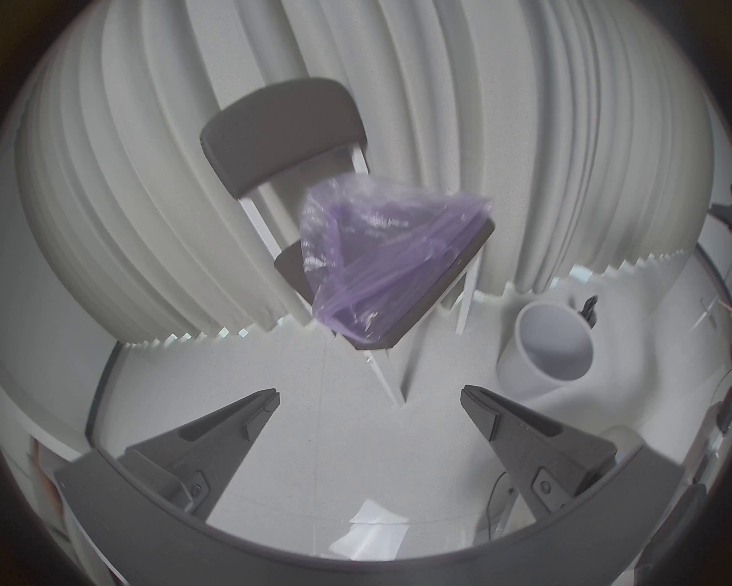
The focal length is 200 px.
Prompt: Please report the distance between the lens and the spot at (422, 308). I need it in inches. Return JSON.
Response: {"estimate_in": 10.4}

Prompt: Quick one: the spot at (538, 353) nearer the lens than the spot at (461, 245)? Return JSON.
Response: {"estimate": false}

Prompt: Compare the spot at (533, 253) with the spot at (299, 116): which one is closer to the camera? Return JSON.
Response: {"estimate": "spot at (299, 116)"}

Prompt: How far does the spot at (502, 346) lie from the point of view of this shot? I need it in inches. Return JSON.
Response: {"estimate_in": 23.2}

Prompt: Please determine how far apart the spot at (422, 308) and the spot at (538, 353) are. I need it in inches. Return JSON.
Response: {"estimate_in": 22.5}

